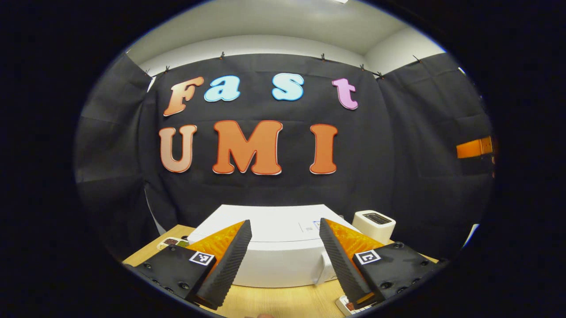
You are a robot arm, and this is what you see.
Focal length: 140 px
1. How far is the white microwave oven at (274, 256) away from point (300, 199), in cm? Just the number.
50.9
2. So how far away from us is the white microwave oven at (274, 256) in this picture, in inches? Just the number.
9.0
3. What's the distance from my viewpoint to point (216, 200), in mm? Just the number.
696
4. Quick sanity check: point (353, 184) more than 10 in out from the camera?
Yes
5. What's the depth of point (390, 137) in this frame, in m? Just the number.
0.794
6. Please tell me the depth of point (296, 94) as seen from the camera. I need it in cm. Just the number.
73.6
